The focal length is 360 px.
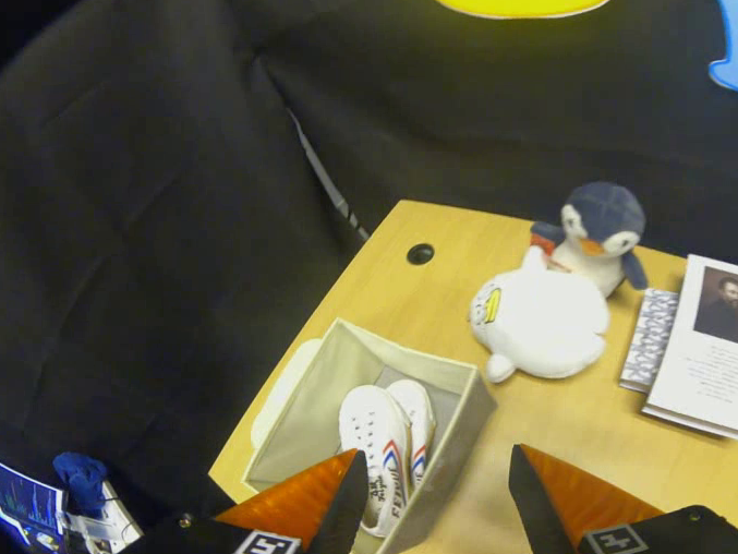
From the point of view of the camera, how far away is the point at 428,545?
0.34 metres

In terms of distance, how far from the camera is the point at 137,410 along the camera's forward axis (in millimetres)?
842

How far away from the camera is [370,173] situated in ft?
3.14

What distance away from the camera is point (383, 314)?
66.2 cm

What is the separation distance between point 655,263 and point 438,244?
0.44 m

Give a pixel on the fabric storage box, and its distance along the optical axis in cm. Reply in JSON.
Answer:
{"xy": [322, 386], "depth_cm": 43.7}

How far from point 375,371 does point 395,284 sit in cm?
23.1

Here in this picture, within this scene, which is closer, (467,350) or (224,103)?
(467,350)

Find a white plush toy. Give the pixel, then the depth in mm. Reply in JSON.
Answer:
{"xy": [540, 323], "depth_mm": 400}

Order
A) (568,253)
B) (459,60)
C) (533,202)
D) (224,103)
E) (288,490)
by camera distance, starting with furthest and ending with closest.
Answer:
(224,103) → (533,202) → (459,60) → (568,253) → (288,490)

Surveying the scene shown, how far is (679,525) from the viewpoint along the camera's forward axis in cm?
4.2

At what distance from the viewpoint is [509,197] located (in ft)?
2.30

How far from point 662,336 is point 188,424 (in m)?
1.27

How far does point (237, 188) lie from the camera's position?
92.2 centimetres

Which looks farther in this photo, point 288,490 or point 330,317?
point 330,317

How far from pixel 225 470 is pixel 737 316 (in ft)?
2.96

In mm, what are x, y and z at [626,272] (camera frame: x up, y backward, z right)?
(17, -396, 345)

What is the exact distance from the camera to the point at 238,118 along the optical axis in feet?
2.75

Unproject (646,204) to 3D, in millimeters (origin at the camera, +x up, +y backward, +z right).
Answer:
(163, -472, 467)

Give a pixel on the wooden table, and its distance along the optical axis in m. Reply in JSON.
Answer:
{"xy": [599, 431], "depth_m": 0.358}

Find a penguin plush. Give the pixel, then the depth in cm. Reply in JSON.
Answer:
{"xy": [599, 235], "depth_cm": 36.1}
